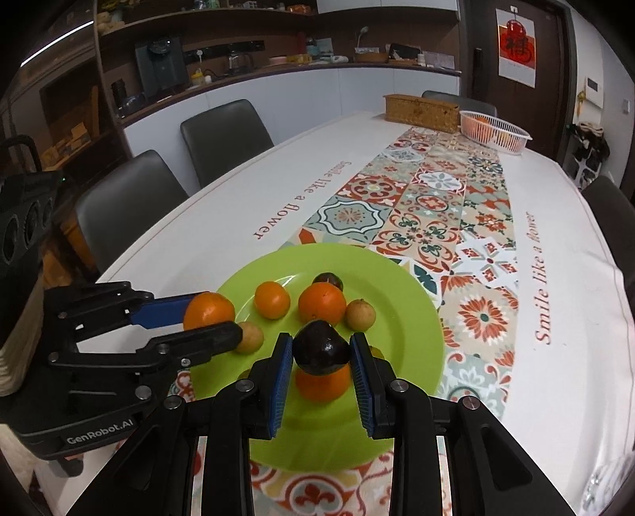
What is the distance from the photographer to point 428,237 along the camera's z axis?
291 millimetres

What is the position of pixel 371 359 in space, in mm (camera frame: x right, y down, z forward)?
(20, 34, 92)

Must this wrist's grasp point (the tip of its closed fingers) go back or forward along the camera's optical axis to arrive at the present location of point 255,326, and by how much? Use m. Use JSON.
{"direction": "forward", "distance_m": 0.072}

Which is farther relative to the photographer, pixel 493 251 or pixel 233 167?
pixel 233 167

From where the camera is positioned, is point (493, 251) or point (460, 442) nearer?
point (460, 442)

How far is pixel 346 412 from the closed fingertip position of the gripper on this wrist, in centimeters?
7.6

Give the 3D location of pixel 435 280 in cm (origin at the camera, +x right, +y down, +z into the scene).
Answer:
(12.2, 0.7, 24.4)

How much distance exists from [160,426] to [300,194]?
387 millimetres

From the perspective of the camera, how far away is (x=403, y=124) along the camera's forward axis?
0.694 metres

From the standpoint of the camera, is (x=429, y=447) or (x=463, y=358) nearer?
(x=429, y=447)

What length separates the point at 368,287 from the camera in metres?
0.233

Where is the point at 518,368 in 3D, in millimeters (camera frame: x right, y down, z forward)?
(185, 90, 160)

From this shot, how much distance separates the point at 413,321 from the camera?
0.645ft

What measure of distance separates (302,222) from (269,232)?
0.048m

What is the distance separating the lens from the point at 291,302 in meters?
0.237

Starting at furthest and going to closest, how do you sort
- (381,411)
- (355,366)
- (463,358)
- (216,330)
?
1. (463,358)
2. (216,330)
3. (355,366)
4. (381,411)

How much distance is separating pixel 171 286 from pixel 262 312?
0.159 meters

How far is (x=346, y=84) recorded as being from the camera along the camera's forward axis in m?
1.422

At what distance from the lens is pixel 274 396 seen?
0.074 meters

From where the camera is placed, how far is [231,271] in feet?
0.938

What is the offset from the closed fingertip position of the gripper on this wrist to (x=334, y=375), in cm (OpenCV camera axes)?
(0.8, 3.2, 2.5)

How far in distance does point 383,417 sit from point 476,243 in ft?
0.959

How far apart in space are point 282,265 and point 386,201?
19.9 cm

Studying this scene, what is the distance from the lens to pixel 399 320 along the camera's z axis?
0.204m

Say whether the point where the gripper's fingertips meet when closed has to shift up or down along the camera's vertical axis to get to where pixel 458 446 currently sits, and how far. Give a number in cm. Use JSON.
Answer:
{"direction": "down", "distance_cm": 1.7}

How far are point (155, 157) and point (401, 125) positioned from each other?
83.5 centimetres

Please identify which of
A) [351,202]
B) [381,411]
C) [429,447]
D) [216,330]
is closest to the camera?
[429,447]
